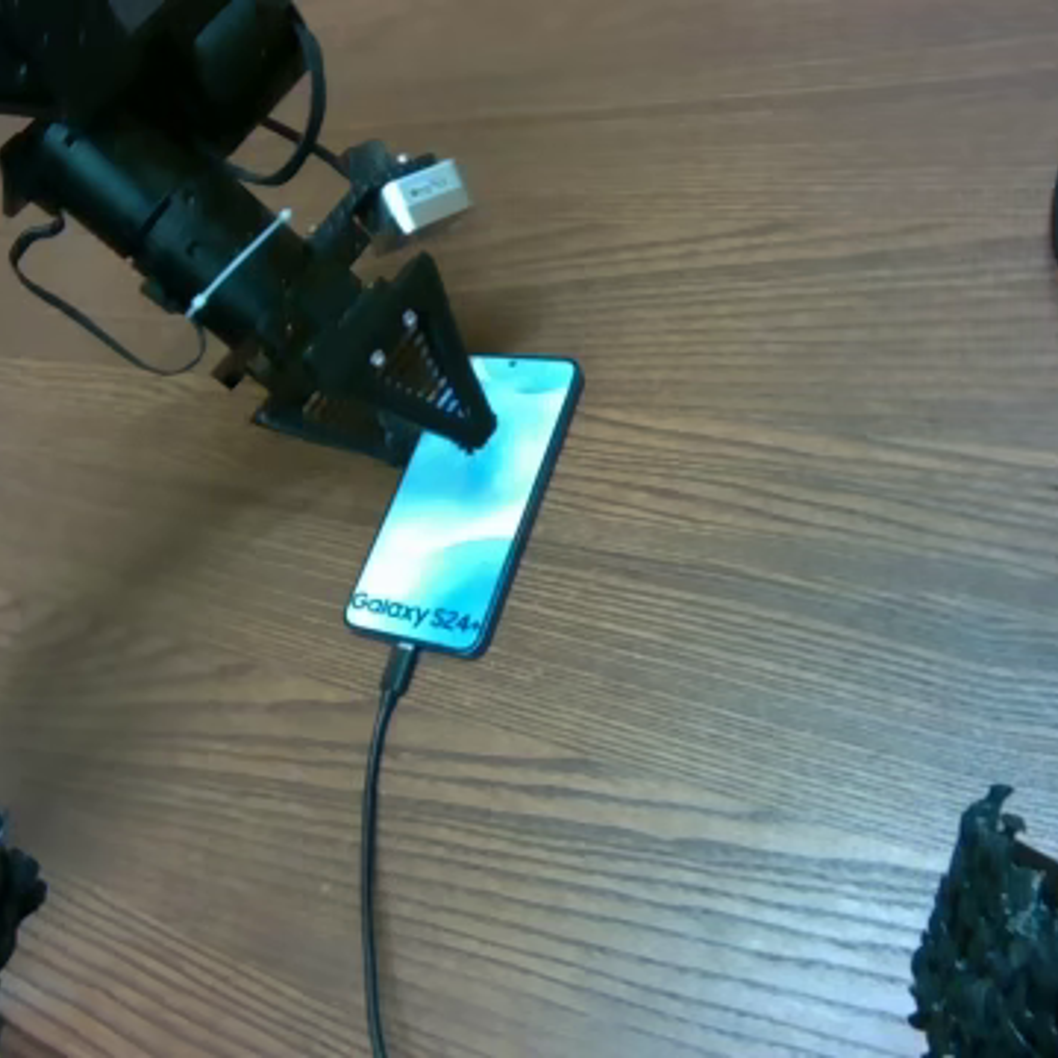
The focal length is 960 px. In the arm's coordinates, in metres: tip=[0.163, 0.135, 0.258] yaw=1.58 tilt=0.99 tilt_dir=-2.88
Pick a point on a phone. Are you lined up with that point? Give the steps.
Phone: pixel (454, 530)
Going straight down, the gripper lands at: (773, 1006)
Error right in the picture ~ -0.118 m
Error up in the picture ~ 0.203 m
Picture right, in the arm's axes = (cos(yaw), sin(yaw)) = (cos(1.58), sin(1.58)) = (-0.009, 1.000)
Picture up, in the arm's axes = (-sin(yaw), cos(yaw)) = (-1.000, -0.009)
Move = error right * picture right + error up * picture up = -0.118 * (-0.009, 1.000) + 0.203 * (-1.000, -0.009) = (-0.202, -0.120) m
Target = tip + move = (0.163, 0.135) + (-0.202, -0.120) = (-0.039, 0.015) m
Length of the move = sqrt((-0.202)**2 + (-0.120)**2) = 0.235 m
Lined up (within 0.02 m)? 0.235 >= 0.02, so no
